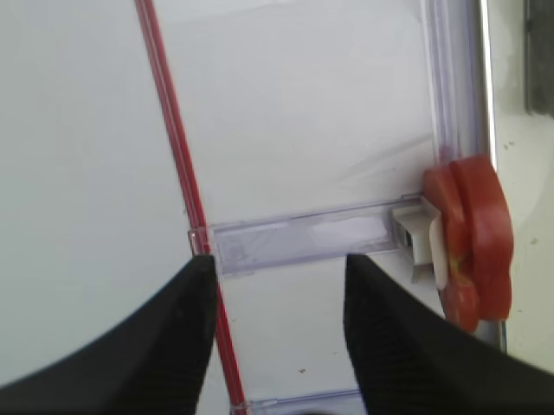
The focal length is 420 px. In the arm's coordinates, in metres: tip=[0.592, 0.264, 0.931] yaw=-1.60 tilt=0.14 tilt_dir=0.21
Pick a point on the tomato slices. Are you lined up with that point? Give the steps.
Tomato slices: at (471, 238)
Where the gripper would land: (285, 174)
Error right in the image ≈ 0.091 m
Error up in the image ≈ -0.017 m
Image right, in the arm's axes = (cos(yaw), sin(yaw)) = (cos(-1.60), sin(-1.60)) = (-0.029, -1.000)
Image up, in the arm's axes = (-sin(yaw), cos(yaw)) = (1.000, -0.029)
Move = error right × image right + error up × image up = 0.091 × (-0.029, -1.000) + (-0.017) × (1.000, -0.029) = (-0.020, -0.091) m
Target = tip + move = (0.592, 0.264) + (-0.020, -0.091) = (0.572, 0.173) m
Length of the move = √((-0.020)² + (-0.091)²) = 0.093 m
Lined up (within 0.02 m)? 0.093 ≥ 0.02, so no
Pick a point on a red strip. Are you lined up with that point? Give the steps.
Red strip: at (174, 146)
Where the gripper would land: (285, 174)
Error right in the image ≈ -0.071 m
Error up in the image ≈ 0.018 m
Image right, in the arm's axes = (cos(yaw), sin(yaw)) = (cos(-1.60), sin(-1.60)) = (-0.029, -1.000)
Image up, in the arm's axes = (-sin(yaw), cos(yaw)) = (1.000, -0.029)
Move = error right × image right + error up × image up = -0.071 × (-0.029, -1.000) + 0.018 × (1.000, -0.029) = (0.020, 0.070) m
Target = tip + move = (0.592, 0.264) + (0.020, 0.070) = (0.612, 0.334) m
Length of the move = √(0.020² + 0.070²) = 0.073 m
Lined up (within 0.02 m)? 0.073 ≥ 0.02, so no
